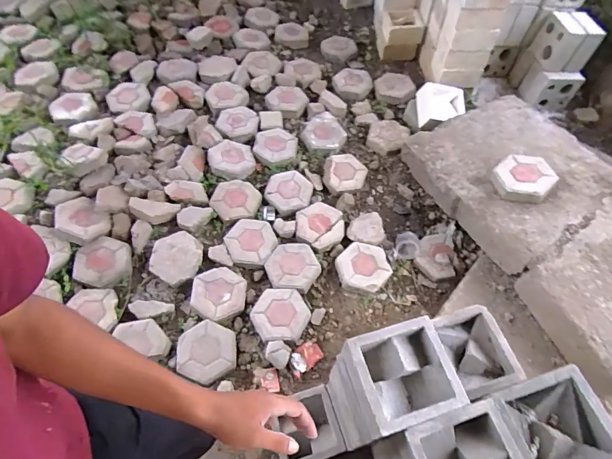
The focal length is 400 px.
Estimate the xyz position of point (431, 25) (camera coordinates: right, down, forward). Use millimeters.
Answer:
(698, -1137, 2216)

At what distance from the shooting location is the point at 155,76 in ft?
6.64

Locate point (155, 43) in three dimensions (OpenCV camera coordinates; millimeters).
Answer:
(-808, -996, 2135)

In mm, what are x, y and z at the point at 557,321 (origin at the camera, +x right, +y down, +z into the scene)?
(822, 300, 1302)

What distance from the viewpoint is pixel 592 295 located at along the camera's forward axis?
1280 mm

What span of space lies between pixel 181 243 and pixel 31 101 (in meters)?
1.07

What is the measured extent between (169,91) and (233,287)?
107.7 centimetres

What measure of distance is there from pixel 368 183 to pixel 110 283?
3.795 feet

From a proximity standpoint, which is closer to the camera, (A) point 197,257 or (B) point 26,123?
(A) point 197,257

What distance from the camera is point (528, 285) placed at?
1385mm

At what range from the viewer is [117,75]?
6.502 feet

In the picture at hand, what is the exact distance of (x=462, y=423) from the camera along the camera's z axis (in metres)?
0.81

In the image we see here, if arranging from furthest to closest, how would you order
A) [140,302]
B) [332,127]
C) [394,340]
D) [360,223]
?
1. [332,127]
2. [360,223]
3. [140,302]
4. [394,340]

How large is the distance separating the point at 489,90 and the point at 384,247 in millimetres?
1319

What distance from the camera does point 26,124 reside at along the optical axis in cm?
177.4

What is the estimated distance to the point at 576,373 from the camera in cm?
84.0

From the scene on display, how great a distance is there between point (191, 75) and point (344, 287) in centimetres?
132.4

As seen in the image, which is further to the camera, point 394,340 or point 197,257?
point 197,257

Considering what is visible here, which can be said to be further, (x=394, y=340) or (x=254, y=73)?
(x=254, y=73)

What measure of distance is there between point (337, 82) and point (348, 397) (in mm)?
1678

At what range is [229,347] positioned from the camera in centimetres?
141.7

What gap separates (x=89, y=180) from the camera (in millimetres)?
1666

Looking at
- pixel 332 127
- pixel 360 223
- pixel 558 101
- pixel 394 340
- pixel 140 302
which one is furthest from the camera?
pixel 558 101
